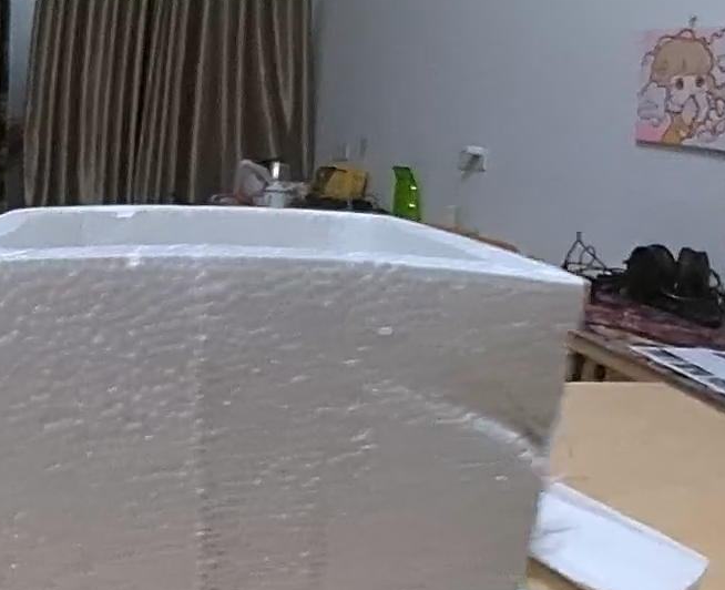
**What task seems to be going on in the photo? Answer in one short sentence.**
The camera is close to a large white foam container, perhaps to handle it or reach into it, but the exact task isn't clear.

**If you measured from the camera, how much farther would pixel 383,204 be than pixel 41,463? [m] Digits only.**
2.75

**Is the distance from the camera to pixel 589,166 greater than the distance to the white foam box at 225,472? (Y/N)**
Y

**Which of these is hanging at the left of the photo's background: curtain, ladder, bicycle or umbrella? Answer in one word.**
Curtain

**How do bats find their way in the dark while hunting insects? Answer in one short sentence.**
Many bats use echolocation, making high-pitched calls and listening for the echoes.

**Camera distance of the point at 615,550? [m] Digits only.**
0.31

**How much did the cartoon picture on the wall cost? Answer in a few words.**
The photo can't tell.

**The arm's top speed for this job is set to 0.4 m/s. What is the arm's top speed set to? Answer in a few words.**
0.4 m/s

